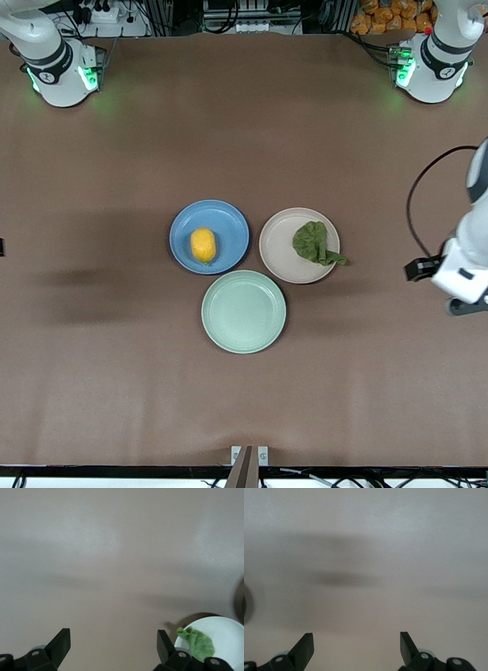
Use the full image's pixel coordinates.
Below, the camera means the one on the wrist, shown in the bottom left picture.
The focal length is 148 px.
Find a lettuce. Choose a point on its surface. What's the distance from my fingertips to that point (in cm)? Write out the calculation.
Where the fingertips would meet: at (113, 637), depth: about 16.4 cm
Lettuce: at (198, 643), depth: about 40.0 cm
Forward = object depth - fingertip depth = 40.0 - 16.4 = 23.6 cm
Right of the fingertips: about 21.7 cm
Down from the fingertips: about 10.6 cm
Distance = sqrt(forward^2 + right^2 + down^2) = sqrt(23.6^2 + 21.7^2 + 10.6^2) = 33.8 cm
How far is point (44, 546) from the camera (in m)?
0.406
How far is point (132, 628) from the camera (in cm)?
42.6
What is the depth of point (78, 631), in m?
0.446
